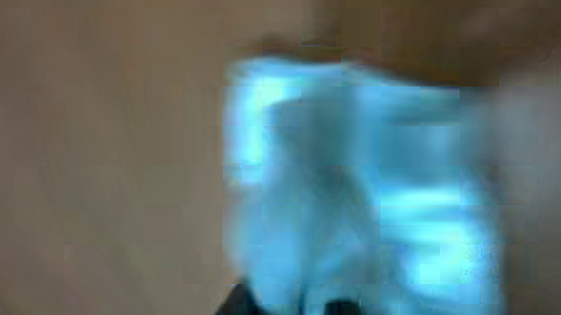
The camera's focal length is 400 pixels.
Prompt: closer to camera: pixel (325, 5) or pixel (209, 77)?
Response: Pixel (325, 5)

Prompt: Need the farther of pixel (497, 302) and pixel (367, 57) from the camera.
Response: Pixel (497, 302)

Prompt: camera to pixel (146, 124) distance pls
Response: 0.162 meters

